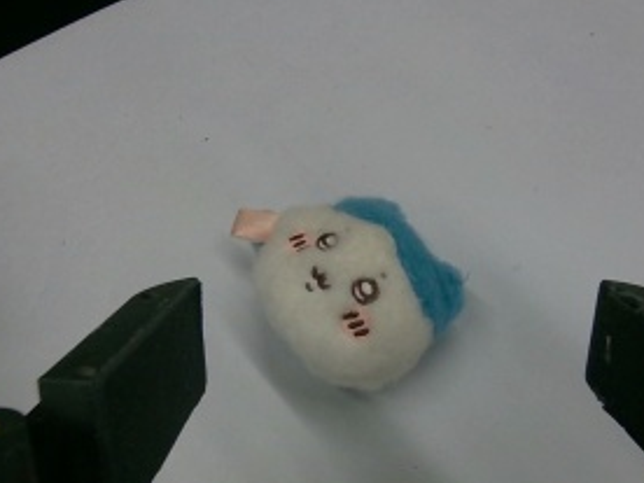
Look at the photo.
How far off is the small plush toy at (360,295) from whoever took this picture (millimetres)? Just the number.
141
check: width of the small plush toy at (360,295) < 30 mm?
No
